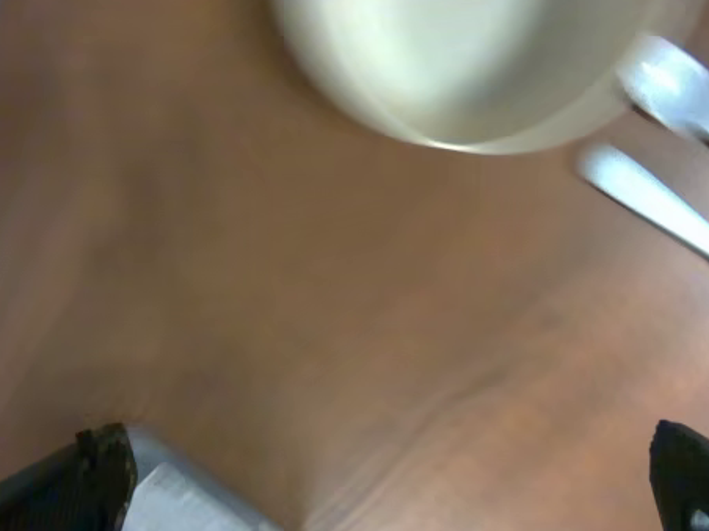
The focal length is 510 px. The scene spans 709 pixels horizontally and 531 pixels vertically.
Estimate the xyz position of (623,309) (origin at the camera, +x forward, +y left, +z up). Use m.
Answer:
(0.295, -0.161, -0.026)

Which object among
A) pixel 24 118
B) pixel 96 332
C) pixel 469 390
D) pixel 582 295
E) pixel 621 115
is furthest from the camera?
pixel 96 332

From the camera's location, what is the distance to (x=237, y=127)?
0.32m

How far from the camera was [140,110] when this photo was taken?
0.33 meters

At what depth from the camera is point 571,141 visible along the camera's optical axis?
11.00 inches

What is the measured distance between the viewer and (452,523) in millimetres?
356

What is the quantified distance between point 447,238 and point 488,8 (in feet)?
0.43

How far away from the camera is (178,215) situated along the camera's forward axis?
34.3cm

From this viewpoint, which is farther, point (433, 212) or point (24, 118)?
point (24, 118)

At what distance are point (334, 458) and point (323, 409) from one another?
38 mm

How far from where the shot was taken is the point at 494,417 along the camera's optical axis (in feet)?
1.08

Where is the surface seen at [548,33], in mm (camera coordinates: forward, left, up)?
(269, -105, 126)

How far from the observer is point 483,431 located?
333 millimetres

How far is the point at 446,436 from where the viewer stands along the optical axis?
0.34 m

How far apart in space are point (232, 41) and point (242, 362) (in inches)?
8.22

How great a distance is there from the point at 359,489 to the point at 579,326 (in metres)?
0.19

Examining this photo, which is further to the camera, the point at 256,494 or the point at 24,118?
the point at 256,494

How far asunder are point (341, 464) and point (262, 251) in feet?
0.53

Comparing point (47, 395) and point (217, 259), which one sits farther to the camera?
point (47, 395)

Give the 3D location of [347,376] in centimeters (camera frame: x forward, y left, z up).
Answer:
(34.4, 0.4, -7.5)

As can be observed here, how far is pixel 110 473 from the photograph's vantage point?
8.9 centimetres

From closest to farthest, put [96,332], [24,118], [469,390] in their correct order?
[469,390], [24,118], [96,332]

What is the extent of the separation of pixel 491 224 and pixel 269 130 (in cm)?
14.7
